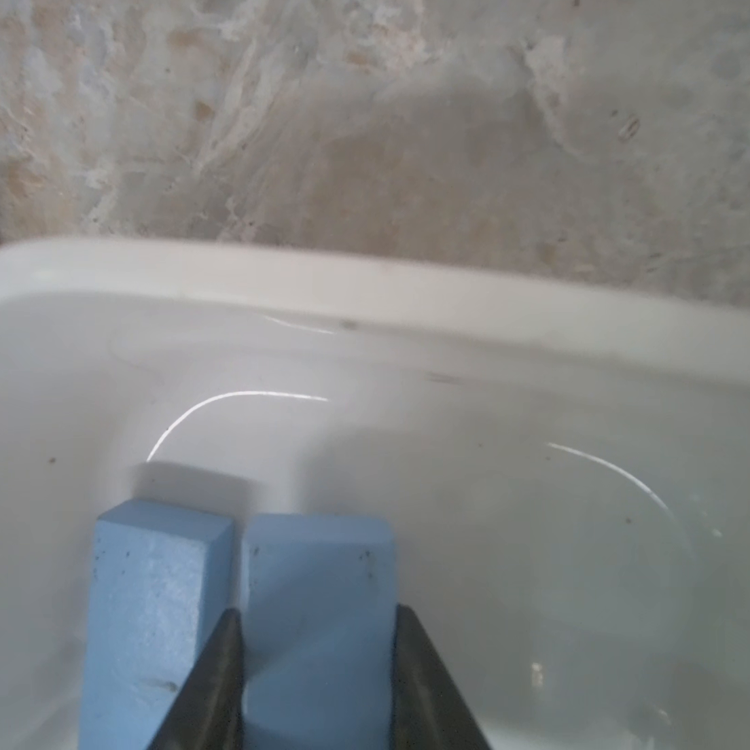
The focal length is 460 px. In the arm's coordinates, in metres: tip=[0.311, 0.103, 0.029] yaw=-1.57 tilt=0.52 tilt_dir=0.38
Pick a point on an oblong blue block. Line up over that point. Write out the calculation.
Oblong blue block: pixel (316, 556)
Going straight down, the gripper lands at: (317, 628)
Offset right in the picture ≈ 0.002 m
Offset up in the picture ≈ 0.018 m
Picture right, in the arm's axes = (cos(yaw), sin(yaw)) = (cos(-1.57), sin(-1.57)) = (0.001, -1.000)
Picture up, in the arm's axes = (-sin(yaw), cos(yaw)) = (1.000, 0.001)
Move = offset right * picture right + offset up * picture up = 0.002 * (0.001, -1.000) + 0.018 * (1.000, 0.001) = (0.018, -0.002) m
Target = tip + move = (0.311, 0.103) + (0.018, -0.002) = (0.329, 0.101) m
Distance to move = sqrt(0.018^2 + (-0.002)^2) = 0.018 m
Lined up before the move (within 0.02 m)? 0.018 < 0.02, so yes
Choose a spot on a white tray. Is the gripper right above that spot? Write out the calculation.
White tray: pixel (316, 274)
Going straight down, the gripper lands at: (317, 628)
Offset right in the picture ≈ 0.011 m
Offset up in the picture ≈ 0.058 m
Picture right, in the arm's axes = (cos(yaw), sin(yaw)) = (cos(-1.57), sin(-1.57)) = (0.001, -1.000)
Picture up, in the arm's axes = (-sin(yaw), cos(yaw)) = (1.000, 0.001)
Move = offset right * picture right + offset up * picture up = 0.011 * (0.001, -1.000) + 0.058 * (1.000, 0.001) = (0.058, -0.011) m
Target = tip + move = (0.311, 0.103) + (0.058, -0.011) = (0.369, 0.092) m
Distance to move = sqrt(0.058^2 + (-0.011)^2) = 0.059 m
Lined up (within 0.02 m)? 0.059 >= 0.02, so no
